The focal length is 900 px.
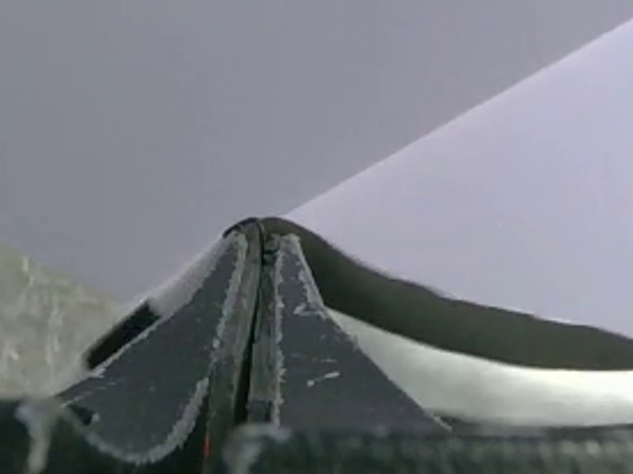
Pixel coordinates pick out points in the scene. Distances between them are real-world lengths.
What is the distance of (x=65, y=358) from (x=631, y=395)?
2.698 ft

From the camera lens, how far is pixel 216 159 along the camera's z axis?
3.314ft

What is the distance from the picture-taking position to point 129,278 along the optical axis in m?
1.158

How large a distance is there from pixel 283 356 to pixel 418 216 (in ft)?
3.221

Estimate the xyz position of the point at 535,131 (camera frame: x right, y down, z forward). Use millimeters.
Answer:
(252, -123, 1033)

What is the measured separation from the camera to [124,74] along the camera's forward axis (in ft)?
2.803

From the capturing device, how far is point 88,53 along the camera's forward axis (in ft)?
2.681

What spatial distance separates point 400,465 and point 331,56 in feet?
2.993

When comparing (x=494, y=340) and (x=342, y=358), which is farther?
(x=494, y=340)

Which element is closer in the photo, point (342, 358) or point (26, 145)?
point (342, 358)

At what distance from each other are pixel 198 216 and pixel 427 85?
316 millimetres

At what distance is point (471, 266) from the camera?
101.7 centimetres

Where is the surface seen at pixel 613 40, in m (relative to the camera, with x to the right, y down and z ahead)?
(0.342, -0.227, 1.020)

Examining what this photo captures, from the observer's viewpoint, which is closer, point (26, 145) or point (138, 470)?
point (138, 470)

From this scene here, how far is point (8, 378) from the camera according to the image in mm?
912

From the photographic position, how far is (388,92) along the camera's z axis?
1006mm

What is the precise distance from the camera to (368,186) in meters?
1.111

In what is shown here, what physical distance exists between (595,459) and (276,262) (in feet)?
0.320

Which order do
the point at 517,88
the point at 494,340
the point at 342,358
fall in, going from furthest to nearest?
1. the point at 517,88
2. the point at 494,340
3. the point at 342,358

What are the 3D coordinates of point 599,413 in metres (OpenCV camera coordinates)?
(0.089, 0.055, 0.289)

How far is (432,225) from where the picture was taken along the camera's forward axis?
105.5cm

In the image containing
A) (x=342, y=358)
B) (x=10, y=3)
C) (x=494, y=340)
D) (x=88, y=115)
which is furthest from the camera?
(x=88, y=115)

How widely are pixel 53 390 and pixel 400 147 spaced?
48.8 cm
